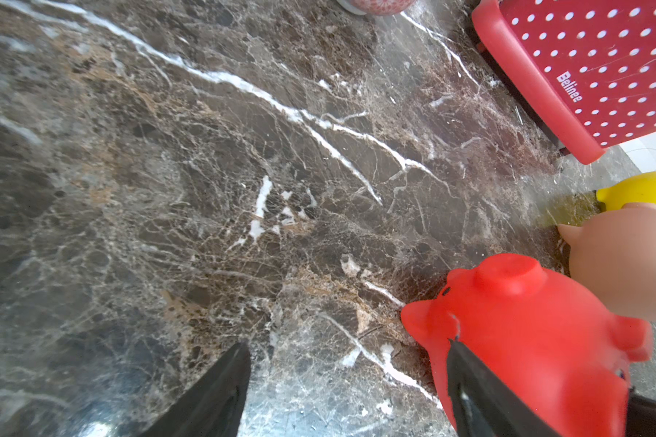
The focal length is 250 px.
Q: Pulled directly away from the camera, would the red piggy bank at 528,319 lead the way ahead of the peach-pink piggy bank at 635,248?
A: No
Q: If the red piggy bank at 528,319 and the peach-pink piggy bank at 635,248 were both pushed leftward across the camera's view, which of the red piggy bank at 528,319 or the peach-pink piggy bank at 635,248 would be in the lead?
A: The red piggy bank
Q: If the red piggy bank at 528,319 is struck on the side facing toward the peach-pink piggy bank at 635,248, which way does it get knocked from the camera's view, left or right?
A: Left
